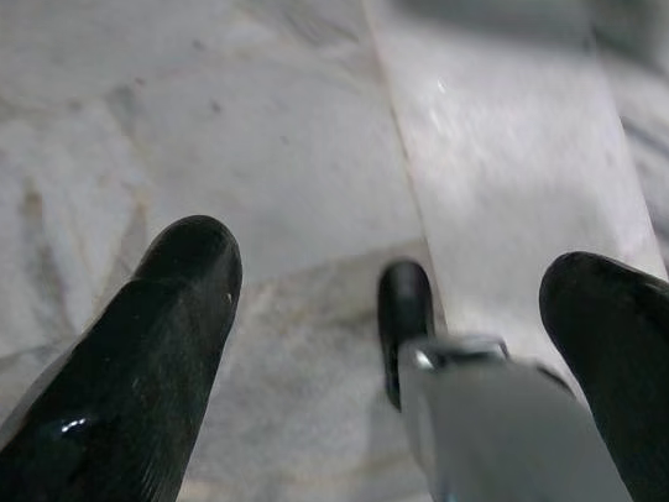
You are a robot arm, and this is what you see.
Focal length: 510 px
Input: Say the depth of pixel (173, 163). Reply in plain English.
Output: It's 69.0 cm away.
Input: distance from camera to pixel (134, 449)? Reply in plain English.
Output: Close to 6.3 cm.
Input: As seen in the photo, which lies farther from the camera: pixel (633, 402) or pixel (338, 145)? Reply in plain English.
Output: It would be pixel (338, 145).
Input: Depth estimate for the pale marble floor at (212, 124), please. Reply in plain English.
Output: Its depth is about 68.8 cm.
